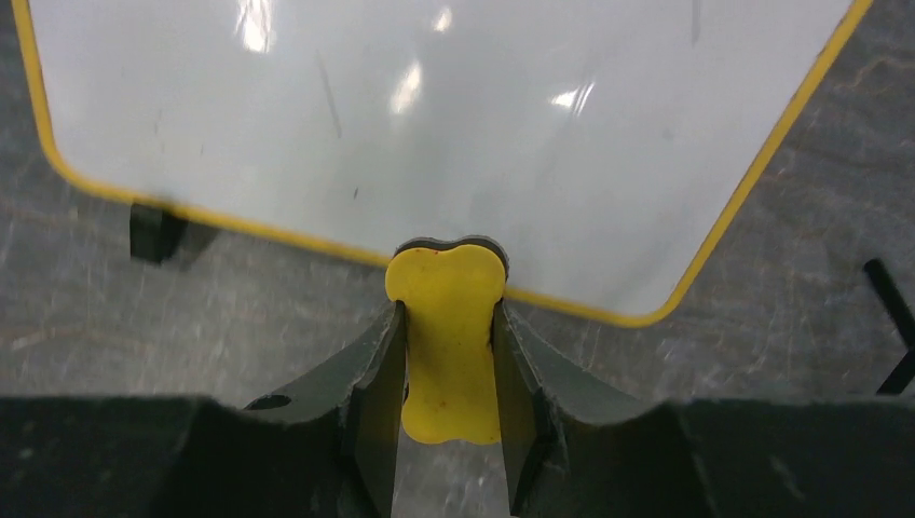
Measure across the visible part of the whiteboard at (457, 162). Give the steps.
Physical size ≈ 30.7 cm
Endpoints: (52, 162), (765, 162)
Apparent size = 765 - 52 = 713 px
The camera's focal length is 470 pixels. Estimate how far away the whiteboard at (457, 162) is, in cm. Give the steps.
Depth = focal length * physical size / apparent size = 470 * 30.7 / 713 = 20.2 cm
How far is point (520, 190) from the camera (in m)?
0.203
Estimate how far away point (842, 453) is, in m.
0.032
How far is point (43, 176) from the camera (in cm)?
23.0
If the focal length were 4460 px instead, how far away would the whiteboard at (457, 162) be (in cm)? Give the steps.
Depth = focal length * physical size / apparent size = 4460 * 30.7 / 713 = 192.0 cm
